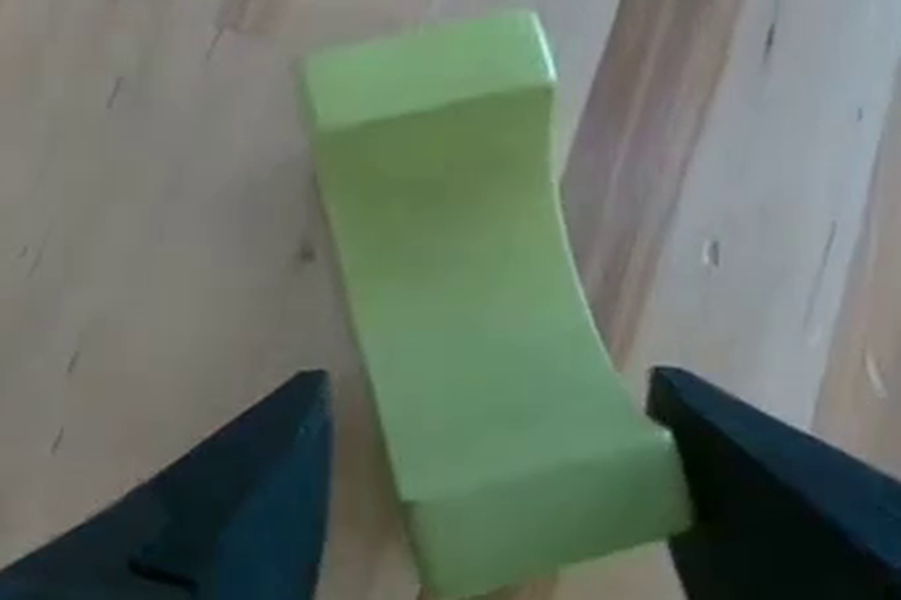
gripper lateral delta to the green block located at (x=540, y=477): right: 2 mm
